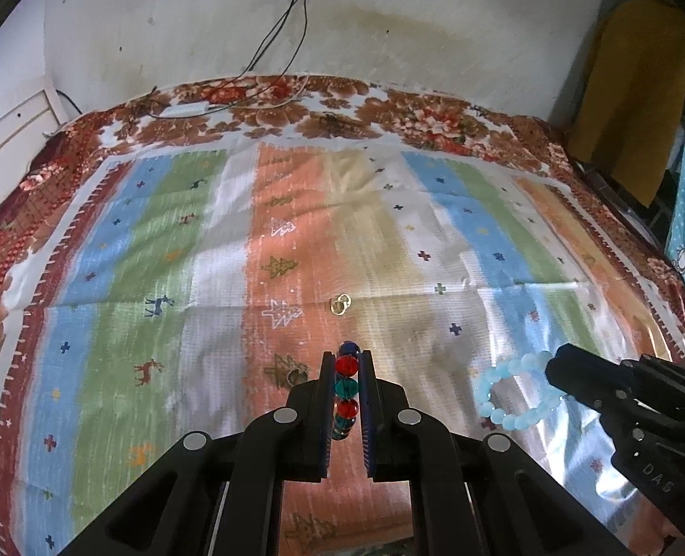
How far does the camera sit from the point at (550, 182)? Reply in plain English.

Along the camera's viewing axis, the point at (550, 182) is 74.0 cm out.

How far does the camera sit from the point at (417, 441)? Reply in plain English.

Along the camera's viewing axis, the point at (417, 441) is 6.6 cm out.

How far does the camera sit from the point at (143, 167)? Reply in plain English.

Along the camera's viewing axis, the point at (143, 167) is 46.8 cm out.

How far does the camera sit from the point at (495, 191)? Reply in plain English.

Along the camera's viewing axis, the point at (495, 191) is 58.2 cm out.

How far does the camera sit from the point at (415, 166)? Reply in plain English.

Along the camera's viewing axis, the point at (415, 166) is 57.9 cm out.

